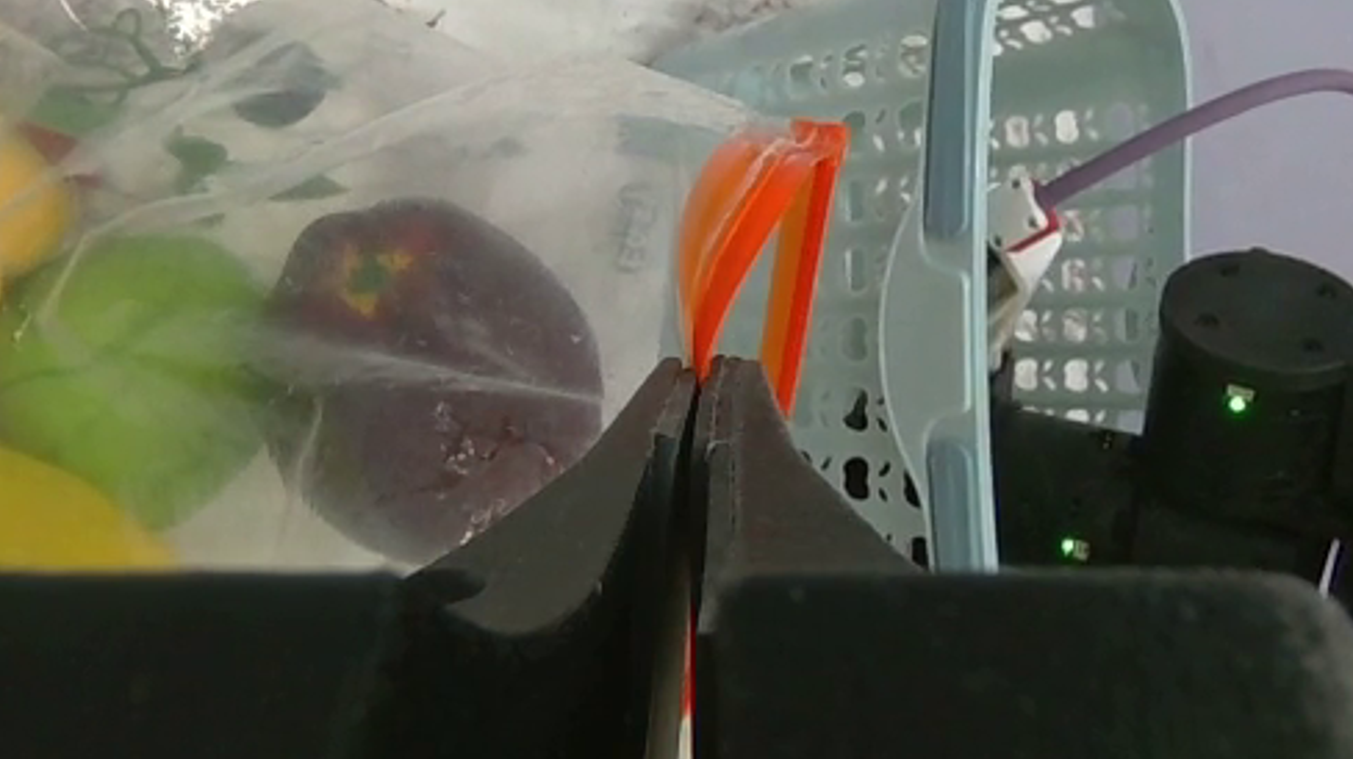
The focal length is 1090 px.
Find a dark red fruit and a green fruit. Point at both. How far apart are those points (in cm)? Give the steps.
Dark red fruit: pixel (433, 342), depth ≈ 25.9 cm
Green fruit: pixel (109, 372), depth ≈ 23.9 cm
Offset in the image plane ≈ 6.7 cm
Depth offset = 25.9 - 23.9 = 2.0 cm
Total distance = sqrt(offset in the image plane^2 + depth offset^2) = sqrt(6.7^2 + 2.0^2) = 7.0 cm
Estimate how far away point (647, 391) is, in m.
0.127
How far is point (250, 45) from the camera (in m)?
0.304
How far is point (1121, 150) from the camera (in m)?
0.402
